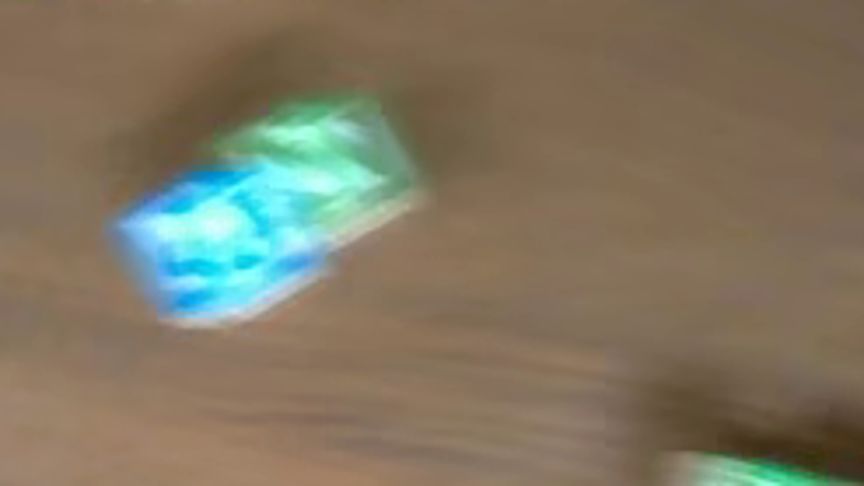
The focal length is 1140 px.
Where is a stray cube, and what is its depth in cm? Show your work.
Location: (323, 141)
Edges: (287, 106), (357, 236)
Size in the image = √((357 − 287)² + (236 − 106)²) = 148 px
Physical size ≈ 3.7 cm
Distance from the camera = focal length × physical size ÷ size in the image = 1140 × 3.7 ÷ 148 = 28.5 cm
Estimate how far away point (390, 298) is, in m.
0.315
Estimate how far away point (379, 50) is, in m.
0.316
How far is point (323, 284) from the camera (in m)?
0.315
